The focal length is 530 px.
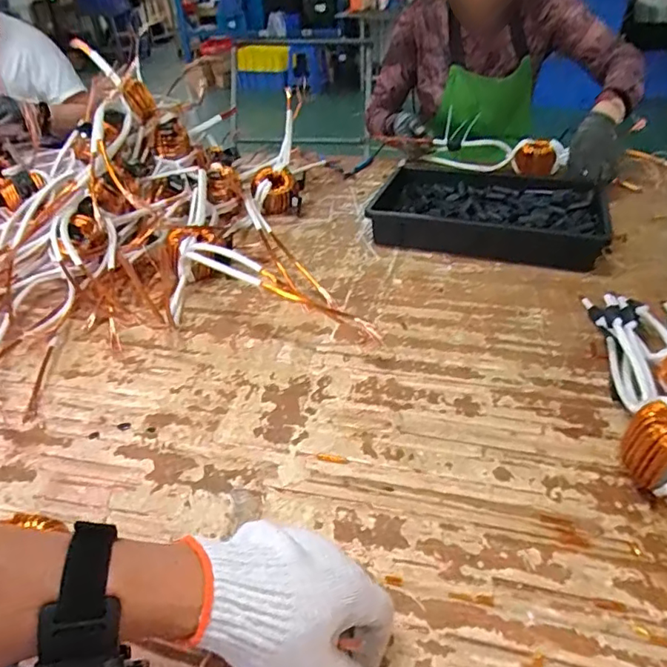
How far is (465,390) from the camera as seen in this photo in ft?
1.982

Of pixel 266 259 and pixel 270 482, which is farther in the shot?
pixel 266 259

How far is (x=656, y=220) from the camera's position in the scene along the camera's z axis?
945 mm

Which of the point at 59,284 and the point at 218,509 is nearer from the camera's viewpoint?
the point at 218,509

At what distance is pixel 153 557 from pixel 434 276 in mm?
627

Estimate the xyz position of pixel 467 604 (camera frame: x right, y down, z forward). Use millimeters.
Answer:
(102, 206, 401)

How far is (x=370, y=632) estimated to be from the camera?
0.348m

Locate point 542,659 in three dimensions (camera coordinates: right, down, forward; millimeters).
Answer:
(146, 226, 367)

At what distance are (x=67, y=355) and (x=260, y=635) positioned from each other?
50.7 centimetres

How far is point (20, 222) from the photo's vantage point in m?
0.850

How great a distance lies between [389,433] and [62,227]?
0.582 m

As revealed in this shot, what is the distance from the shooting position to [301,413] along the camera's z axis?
0.577 m

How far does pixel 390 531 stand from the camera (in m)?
0.455

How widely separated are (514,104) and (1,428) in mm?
1378

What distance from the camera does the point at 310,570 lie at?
0.315 meters

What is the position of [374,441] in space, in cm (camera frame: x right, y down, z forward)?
(4.2, 11.1, 54.3)

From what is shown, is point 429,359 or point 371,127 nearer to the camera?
point 429,359

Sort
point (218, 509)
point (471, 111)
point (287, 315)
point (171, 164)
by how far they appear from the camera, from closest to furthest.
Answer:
point (218, 509), point (287, 315), point (171, 164), point (471, 111)

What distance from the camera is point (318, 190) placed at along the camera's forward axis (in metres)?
1.155

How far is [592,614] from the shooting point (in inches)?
15.43

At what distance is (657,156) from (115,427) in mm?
1096

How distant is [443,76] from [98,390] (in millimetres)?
1171

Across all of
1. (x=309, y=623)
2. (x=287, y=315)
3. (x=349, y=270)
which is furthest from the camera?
(x=349, y=270)
